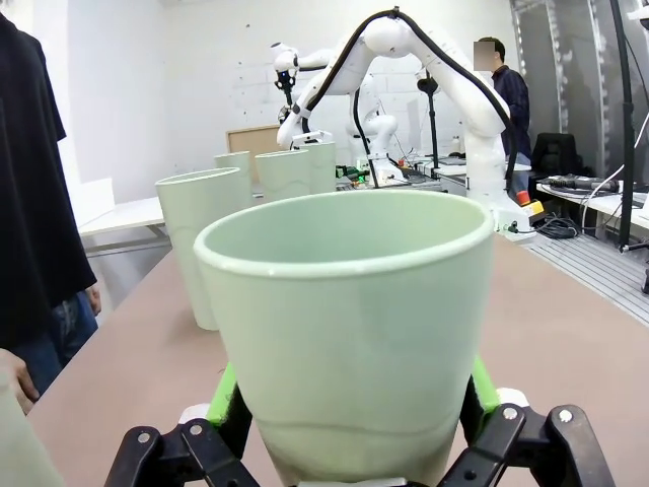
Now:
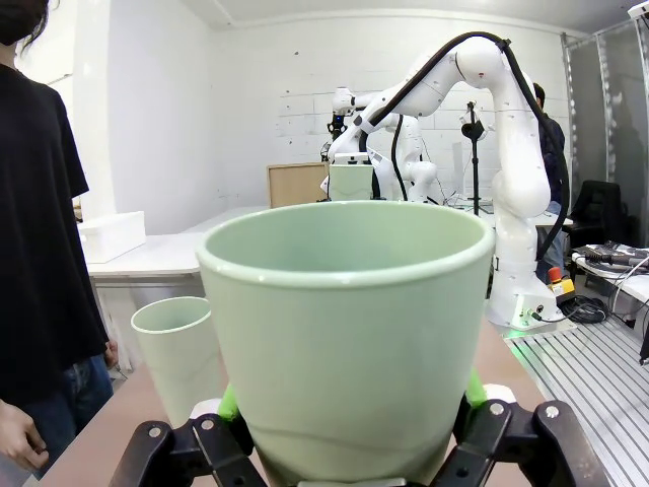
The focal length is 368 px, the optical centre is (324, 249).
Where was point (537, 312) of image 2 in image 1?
[513, 227]
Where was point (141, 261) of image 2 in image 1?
[113, 221]
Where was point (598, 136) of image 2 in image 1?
[550, 93]
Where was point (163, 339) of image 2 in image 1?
[194, 185]
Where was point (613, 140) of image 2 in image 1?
[564, 96]
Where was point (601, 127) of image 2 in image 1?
[553, 84]
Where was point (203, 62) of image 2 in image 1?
[156, 38]
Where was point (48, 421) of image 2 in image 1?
[37, 366]
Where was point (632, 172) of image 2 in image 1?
[585, 126]
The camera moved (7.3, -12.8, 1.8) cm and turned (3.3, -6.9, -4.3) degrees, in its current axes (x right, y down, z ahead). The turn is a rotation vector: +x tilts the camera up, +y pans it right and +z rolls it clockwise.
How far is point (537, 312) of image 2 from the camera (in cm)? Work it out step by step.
Same point in image 1: (513, 227)
Lens distortion: too large to triangulate
Depth by eye ≈ 83.6 cm
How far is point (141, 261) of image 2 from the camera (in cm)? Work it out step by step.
Same point in image 1: (113, 221)
Lens distortion: too large to triangulate
Depth by eye ≈ 126.7 cm
